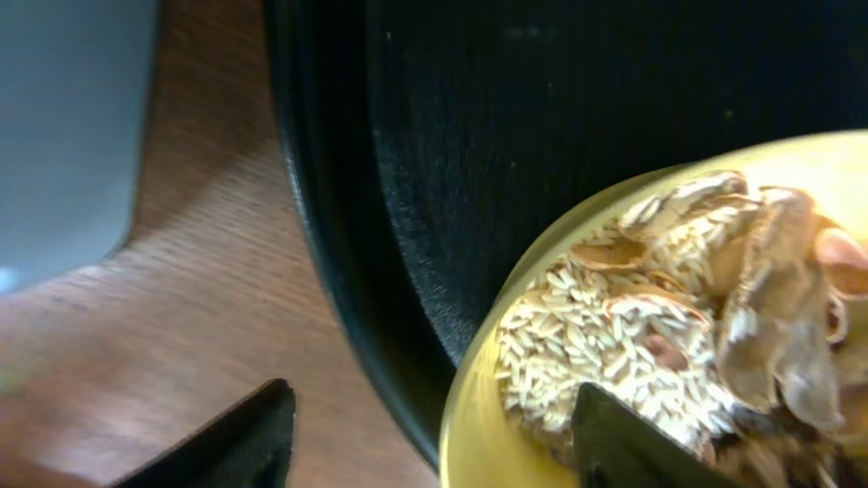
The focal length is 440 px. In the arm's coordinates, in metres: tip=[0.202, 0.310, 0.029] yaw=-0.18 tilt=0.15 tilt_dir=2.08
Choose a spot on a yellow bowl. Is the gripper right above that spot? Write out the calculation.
Yellow bowl: at (492, 458)
Spot straight below the gripper: (440, 333)
Error right in the image ≈ 0.014 m
Error up in the image ≈ -0.017 m
Image right, in the arm's axes = (cos(yaw), sin(yaw)) = (cos(-0.18), sin(-0.18)) = (0.984, -0.179)
Image up, in the arm's axes = (-sin(yaw), cos(yaw)) = (0.179, 0.984)
Move = error right · image right + error up · image up = 0.014 · (0.984, -0.179) + (-0.017) · (0.179, 0.984) = (0.011, -0.019) m
Target = tip + move = (0.202, 0.310) + (0.011, -0.019) = (0.213, 0.291) m
Distance to move = √(0.011² + (-0.019)²) = 0.022 m
Lined up (within 0.02 m)? 0.022 ≥ 0.02, so no
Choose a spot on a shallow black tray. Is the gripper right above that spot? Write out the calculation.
Shallow black tray: at (471, 109)
Spot straight below the gripper: (440, 333)
Error right in the image ≈ 0.006 m
Error up in the image ≈ 0.060 m
Image right, in the arm's axes = (cos(yaw), sin(yaw)) = (cos(-0.18), sin(-0.18)) = (0.984, -0.179)
Image up, in the arm's axes = (-sin(yaw), cos(yaw)) = (0.179, 0.984)
Move = error right · image right + error up · image up = 0.006 · (0.984, -0.179) + 0.060 · (0.179, 0.984) = (0.017, 0.058) m
Target = tip + move = (0.202, 0.310) + (0.017, 0.058) = (0.219, 0.368) m
Distance to move = √(0.017² + 0.058²) = 0.060 m
Lined up (within 0.02 m)? 0.060 ≥ 0.02, so no
